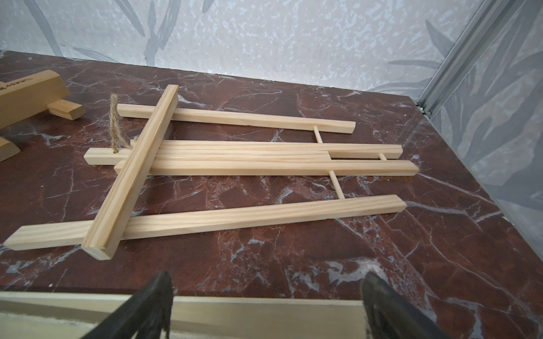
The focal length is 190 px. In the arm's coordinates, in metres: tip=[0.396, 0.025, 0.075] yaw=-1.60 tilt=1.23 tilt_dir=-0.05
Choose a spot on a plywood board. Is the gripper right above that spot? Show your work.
Plywood board: pixel (249, 314)
Spot straight below the gripper: (260, 308)
Gap right in the image ~ -0.008 m
Gap up in the image ~ -0.003 m
Image right, in the arm's axes = (cos(yaw), sin(yaw)) = (cos(-1.60), sin(-1.60)) = (-0.029, -1.000)
Image up, in the arm's axes = (-sin(yaw), cos(yaw)) = (1.000, -0.029)
Move = gap right * image right + gap up * image up = -0.008 * (-0.029, -1.000) + (-0.003) * (1.000, -0.029) = (-0.003, 0.008) m
Target = tip + move = (0.396, 0.025) + (-0.003, 0.008) = (0.393, 0.033) m
Length of the move = sqrt((-0.003)**2 + 0.008**2) = 0.009 m
Lined up (within 0.02 m)? 0.009 < 0.02, so yes
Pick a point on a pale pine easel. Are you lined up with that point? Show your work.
Pale pine easel: pixel (235, 164)
Spot straight below the gripper: (260, 308)
Gap right in the image ~ -0.033 m
Gap up in the image ~ 0.125 m
Image right, in the arm's axes = (cos(yaw), sin(yaw)) = (cos(-1.60), sin(-1.60)) = (-0.029, -1.000)
Image up, in the arm's axes = (-sin(yaw), cos(yaw)) = (1.000, -0.029)
Move = gap right * image right + gap up * image up = -0.033 * (-0.029, -1.000) + 0.125 * (1.000, -0.029) = (0.126, 0.029) m
Target = tip + move = (0.396, 0.025) + (0.126, 0.029) = (0.522, 0.054) m
Length of the move = sqrt(0.126**2 + 0.029**2) = 0.129 m
Lined up (within 0.02 m)? 0.129 >= 0.02, so no
